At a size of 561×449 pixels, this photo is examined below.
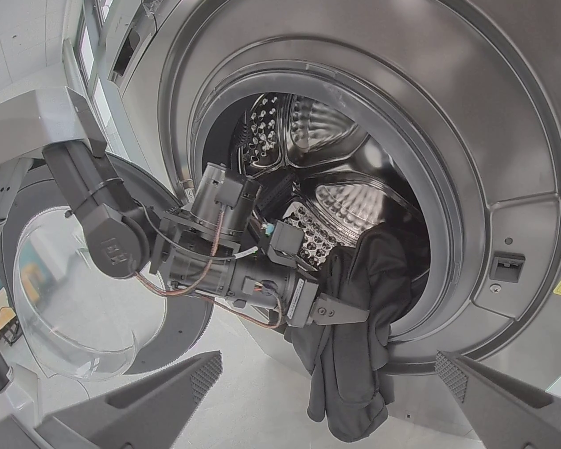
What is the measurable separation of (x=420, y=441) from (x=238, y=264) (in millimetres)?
514

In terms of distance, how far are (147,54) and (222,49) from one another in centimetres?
13.7

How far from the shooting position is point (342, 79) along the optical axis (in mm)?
123

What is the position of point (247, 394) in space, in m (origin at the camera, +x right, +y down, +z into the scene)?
(-0.108, 0.461, 0.543)

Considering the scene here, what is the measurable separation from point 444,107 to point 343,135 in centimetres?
36.5

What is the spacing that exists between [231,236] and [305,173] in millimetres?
404

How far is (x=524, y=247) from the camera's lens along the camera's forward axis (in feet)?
0.30

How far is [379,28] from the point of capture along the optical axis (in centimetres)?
9.3

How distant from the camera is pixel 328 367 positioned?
0.851ft

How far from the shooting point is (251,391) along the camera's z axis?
0.55m

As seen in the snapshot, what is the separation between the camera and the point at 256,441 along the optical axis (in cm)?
42.0

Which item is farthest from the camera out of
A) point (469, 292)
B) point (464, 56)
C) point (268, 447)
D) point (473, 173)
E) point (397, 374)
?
point (268, 447)

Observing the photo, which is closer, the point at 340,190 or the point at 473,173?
the point at 473,173

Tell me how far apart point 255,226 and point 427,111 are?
318 mm

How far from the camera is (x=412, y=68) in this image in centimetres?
9.6

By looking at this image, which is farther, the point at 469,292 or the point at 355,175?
the point at 355,175

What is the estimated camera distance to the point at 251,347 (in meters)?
0.68

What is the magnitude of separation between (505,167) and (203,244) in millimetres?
228

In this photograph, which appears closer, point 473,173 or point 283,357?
point 473,173

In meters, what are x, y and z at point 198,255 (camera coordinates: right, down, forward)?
(-0.071, 0.026, 0.197)

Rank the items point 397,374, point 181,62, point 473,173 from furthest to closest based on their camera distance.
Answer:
point 397,374
point 181,62
point 473,173

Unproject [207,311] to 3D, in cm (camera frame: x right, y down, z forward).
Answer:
(-14.1, 16.0, 41.3)

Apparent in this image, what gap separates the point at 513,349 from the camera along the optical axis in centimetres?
11.6
